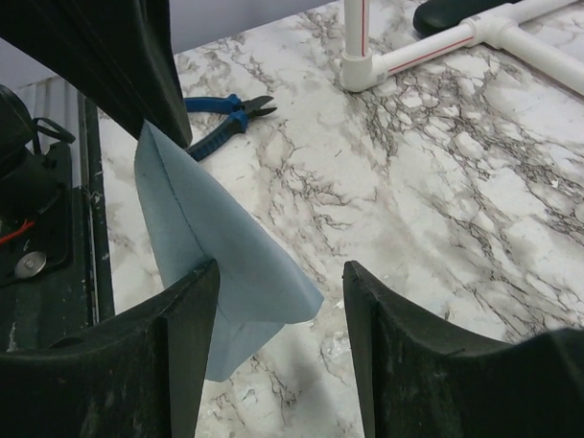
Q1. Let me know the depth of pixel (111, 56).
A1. 3.1 in.

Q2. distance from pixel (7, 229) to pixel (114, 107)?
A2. 15.5 in.

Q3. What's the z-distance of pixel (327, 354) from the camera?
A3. 10.7 in.

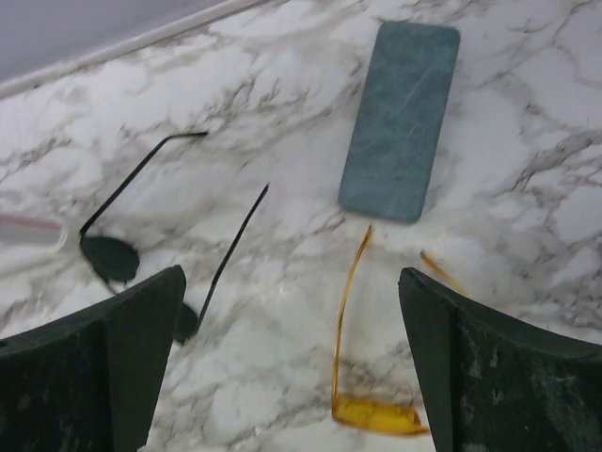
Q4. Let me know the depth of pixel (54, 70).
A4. 16.0 in.

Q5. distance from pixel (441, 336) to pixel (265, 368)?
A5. 9.9 in.

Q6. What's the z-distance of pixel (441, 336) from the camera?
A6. 4.0 in.

